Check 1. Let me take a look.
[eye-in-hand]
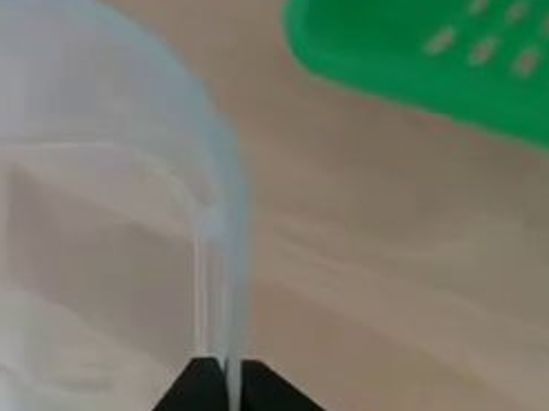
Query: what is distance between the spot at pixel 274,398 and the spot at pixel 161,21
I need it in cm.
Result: 14.2
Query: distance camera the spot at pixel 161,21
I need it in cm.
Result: 20.4
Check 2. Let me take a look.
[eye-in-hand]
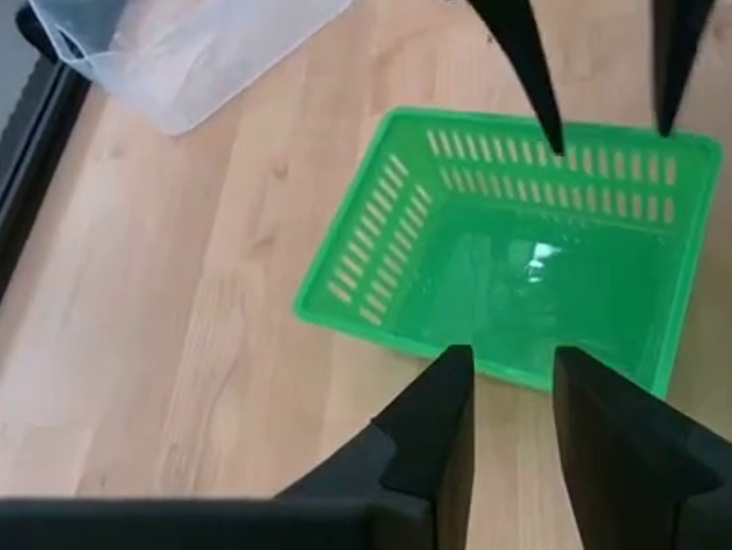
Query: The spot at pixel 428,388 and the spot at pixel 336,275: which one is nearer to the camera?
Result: spot at pixel 428,388
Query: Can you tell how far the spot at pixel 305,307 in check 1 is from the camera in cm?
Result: 21.2
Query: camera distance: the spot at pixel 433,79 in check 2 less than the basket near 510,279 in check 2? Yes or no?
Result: No.
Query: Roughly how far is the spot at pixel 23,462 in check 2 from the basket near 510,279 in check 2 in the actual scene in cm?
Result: 28.8
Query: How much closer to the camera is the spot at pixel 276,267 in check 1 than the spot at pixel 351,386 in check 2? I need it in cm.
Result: 8.8
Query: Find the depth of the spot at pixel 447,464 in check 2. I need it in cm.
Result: 6.5
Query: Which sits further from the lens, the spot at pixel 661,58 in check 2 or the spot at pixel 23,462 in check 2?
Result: spot at pixel 23,462 in check 2
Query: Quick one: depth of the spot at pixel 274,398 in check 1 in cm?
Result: 8.7
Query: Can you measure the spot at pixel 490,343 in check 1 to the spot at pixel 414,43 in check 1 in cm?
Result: 9.6
